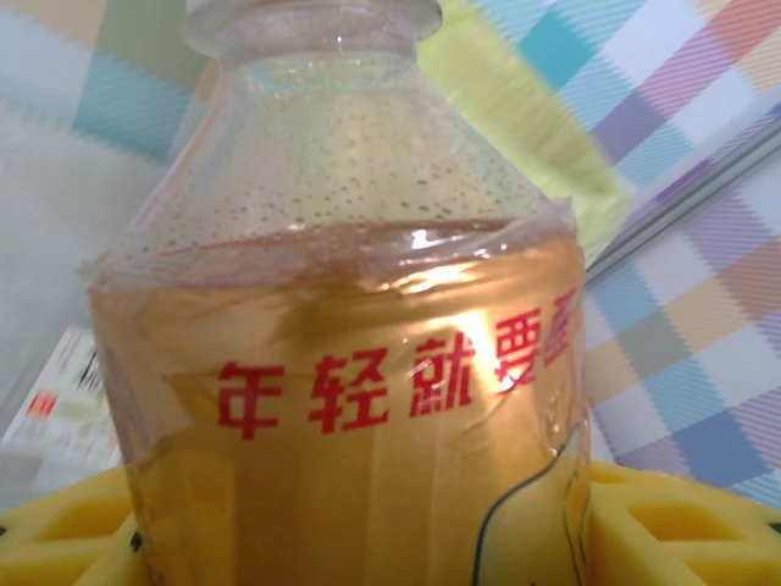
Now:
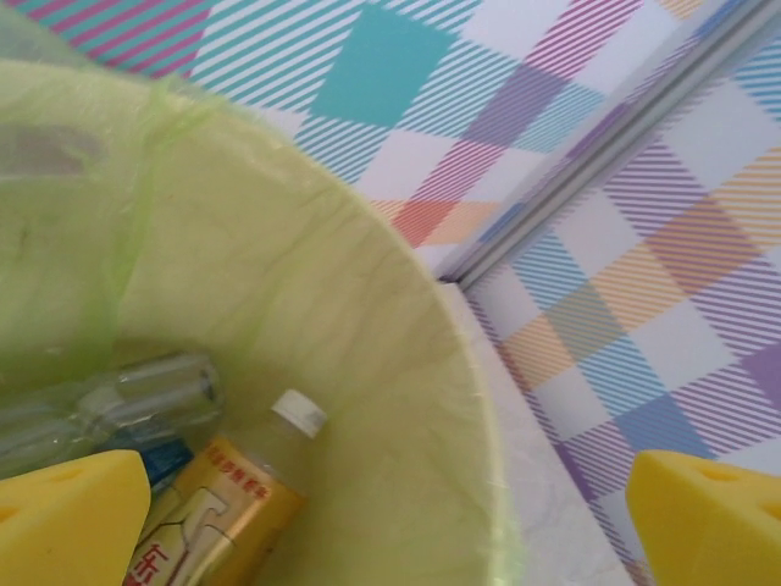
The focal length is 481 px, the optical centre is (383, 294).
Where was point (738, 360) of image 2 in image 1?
out of view
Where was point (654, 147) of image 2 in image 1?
[732, 200]
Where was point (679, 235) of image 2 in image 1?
[748, 270]
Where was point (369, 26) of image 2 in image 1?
[548, 23]
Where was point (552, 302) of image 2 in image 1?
[625, 326]
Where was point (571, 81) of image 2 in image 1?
[670, 119]
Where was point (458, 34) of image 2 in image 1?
[599, 49]
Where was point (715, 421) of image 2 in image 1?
[774, 436]
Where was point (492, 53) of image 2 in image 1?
[618, 73]
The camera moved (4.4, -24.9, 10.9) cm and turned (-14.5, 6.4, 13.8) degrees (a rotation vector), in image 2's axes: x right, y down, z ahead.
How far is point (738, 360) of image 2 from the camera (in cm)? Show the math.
Match in image 1: out of view, so can't triangulate
Estimated depth ≈ 54.5 cm
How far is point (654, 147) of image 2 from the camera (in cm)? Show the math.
Match in image 1: (732, 200)
Lens distortion: small
Without the rotation = (732, 200) rotated by (14.5, -6.4, -13.8) degrees = (640, -3)
Shift in y = -3 - 147 = -150 px
Pixels from centre = -3 - 294 = -297 px
Depth = (focal length · move down - pixels from centre · move ahead) / shift = (481 · (-24.9) - (-297) · 10.9) / (-150) = (-11976.9 - (-3237.3)) / (-150) = -8739.6 / (-150) = 58.3 cm
